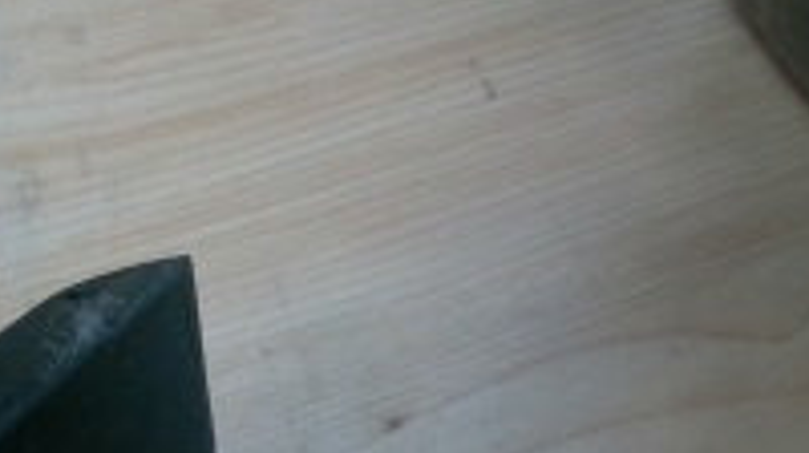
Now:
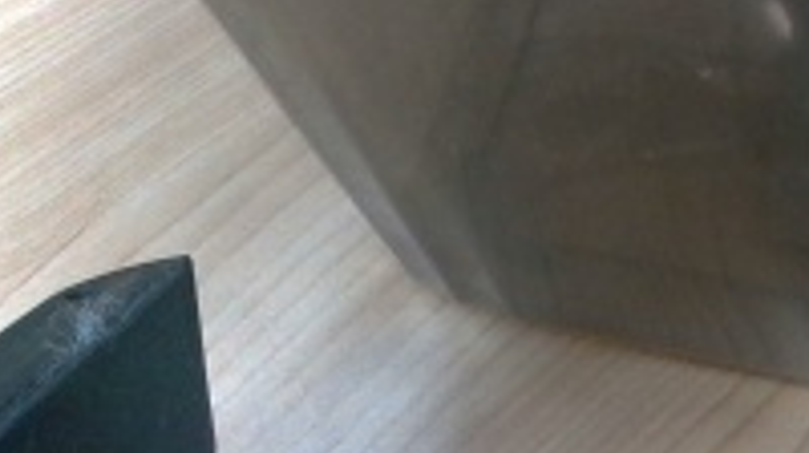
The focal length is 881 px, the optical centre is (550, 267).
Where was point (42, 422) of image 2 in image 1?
on the gripper
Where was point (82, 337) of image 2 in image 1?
on the gripper
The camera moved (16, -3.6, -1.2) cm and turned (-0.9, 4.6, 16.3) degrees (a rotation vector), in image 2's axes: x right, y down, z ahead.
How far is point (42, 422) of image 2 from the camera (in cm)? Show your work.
In image 1: it moves with the camera, so can't triangulate
Depth by eye ≈ 6.2 cm
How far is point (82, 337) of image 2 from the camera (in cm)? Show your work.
In image 1: it moves with the camera, so can't triangulate
Depth by eye ≈ 6.8 cm
